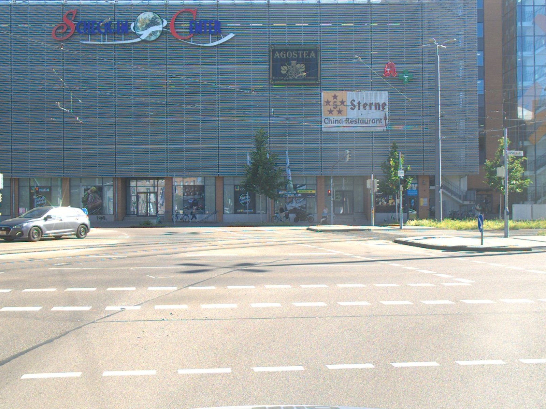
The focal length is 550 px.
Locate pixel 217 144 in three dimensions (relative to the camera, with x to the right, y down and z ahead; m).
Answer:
(-5.83, -6.01, 57.53)

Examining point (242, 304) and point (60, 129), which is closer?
point (242, 304)

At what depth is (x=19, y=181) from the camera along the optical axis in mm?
57605

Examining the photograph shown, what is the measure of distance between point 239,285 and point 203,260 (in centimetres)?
463

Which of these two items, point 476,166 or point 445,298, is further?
point 476,166

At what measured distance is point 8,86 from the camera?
5694cm

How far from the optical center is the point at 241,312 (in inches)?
302

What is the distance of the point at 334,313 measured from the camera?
7686mm

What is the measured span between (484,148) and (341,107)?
61.7ft

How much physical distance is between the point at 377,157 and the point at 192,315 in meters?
52.1

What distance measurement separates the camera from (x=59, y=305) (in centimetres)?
801

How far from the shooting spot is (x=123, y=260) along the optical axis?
1418 centimetres

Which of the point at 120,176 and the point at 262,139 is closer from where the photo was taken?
the point at 262,139

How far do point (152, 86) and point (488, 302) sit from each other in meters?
62.8

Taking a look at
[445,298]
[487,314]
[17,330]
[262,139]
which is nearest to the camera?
[17,330]

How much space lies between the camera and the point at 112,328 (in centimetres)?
671

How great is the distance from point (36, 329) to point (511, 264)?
11.2 meters

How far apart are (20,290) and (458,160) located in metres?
54.4

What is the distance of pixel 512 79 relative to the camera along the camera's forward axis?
64115mm

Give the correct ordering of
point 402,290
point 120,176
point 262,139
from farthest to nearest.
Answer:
point 120,176, point 262,139, point 402,290

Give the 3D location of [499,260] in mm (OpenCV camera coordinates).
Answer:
(5973, 1404, 14598)

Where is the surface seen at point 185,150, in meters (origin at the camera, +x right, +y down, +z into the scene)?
(-9.10, -5.35, 57.34)

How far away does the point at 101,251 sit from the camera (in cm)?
1744
